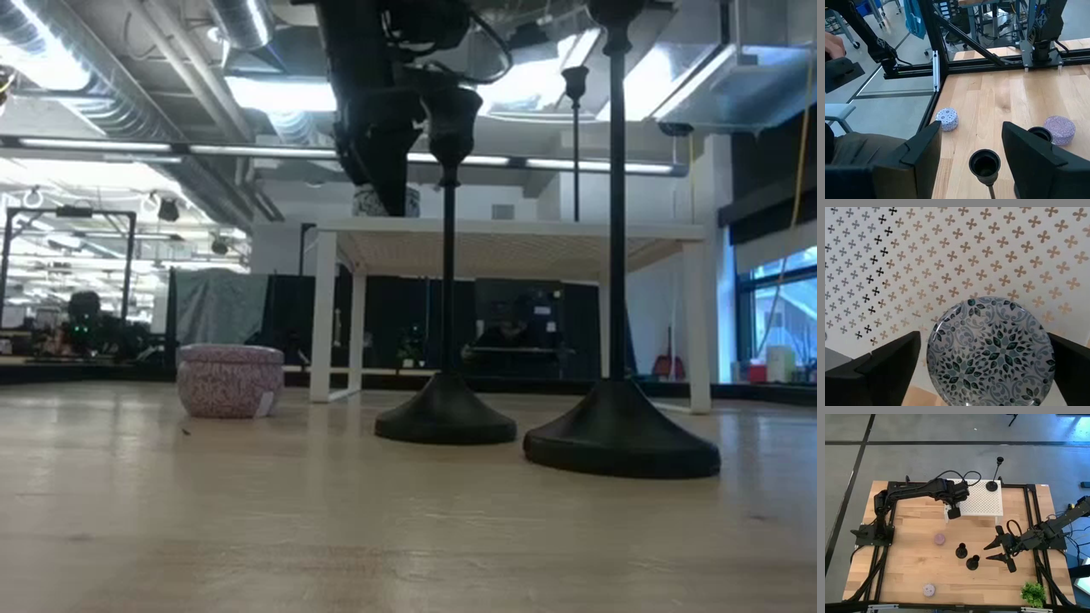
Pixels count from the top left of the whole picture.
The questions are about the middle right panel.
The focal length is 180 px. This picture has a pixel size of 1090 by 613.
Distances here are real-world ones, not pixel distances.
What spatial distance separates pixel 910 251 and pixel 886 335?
6.9cm

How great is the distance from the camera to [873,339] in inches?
5.82

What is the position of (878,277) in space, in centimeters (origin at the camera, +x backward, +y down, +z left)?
(-14.5, -2.4, 6.3)

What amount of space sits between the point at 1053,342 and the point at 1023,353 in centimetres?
2.3

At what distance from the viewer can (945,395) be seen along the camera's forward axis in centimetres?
9.0

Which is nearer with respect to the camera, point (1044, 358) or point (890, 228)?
point (1044, 358)

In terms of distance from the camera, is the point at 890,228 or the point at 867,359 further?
the point at 890,228

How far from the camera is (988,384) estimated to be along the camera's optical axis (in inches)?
3.30

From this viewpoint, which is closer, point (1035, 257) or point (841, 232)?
point (1035, 257)

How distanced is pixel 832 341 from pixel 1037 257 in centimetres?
17.8

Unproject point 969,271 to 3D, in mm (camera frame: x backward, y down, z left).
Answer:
(-123, -24, -9)

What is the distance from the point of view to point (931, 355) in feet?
0.295

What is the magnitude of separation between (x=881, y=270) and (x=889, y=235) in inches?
1.09

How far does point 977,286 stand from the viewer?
0.401 feet

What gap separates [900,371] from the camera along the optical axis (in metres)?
0.083

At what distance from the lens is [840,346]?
157 millimetres

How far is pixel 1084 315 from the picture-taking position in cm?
10.3
